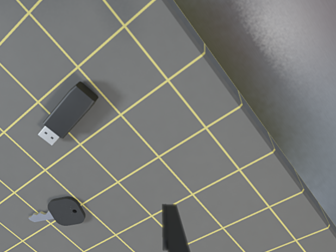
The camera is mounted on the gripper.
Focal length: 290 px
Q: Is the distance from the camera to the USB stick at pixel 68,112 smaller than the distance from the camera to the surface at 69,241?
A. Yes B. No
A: A
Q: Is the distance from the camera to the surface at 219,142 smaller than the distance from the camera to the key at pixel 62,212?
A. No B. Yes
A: B
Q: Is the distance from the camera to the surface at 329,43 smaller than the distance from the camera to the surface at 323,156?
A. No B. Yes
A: B
